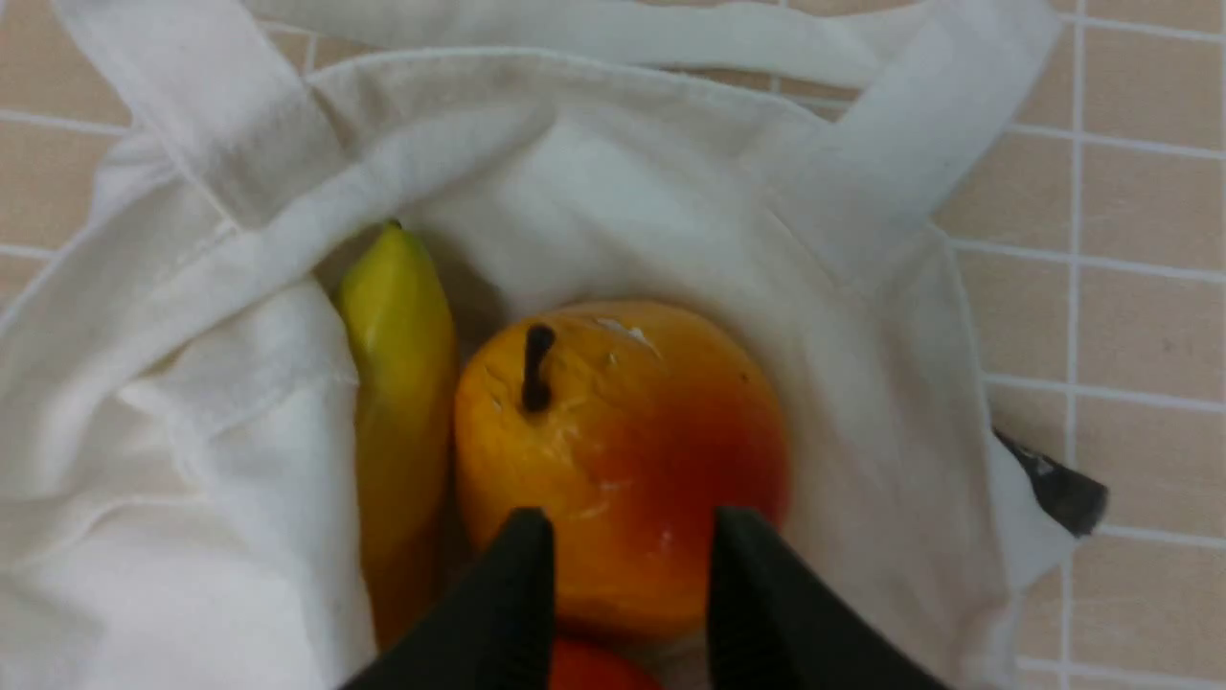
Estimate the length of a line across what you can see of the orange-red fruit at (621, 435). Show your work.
Real span ≈ 6.7 cm
Endpoints: (617, 302), (628, 640)
Span in the image = √((628 − 617)² + (640 − 302)²) = 338 px
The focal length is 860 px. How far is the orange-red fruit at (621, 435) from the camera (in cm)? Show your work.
Distance from the camera = focal length × real span / span in the image = 860 × 6.7 / 338 = 17.0 cm
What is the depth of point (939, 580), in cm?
22.5
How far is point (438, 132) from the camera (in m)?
0.17
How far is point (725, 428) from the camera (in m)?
0.17
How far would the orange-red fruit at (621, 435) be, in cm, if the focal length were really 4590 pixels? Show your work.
Distance from the camera = focal length × real span / span in the image = 4590 × 6.7 / 338 = 91.0 cm
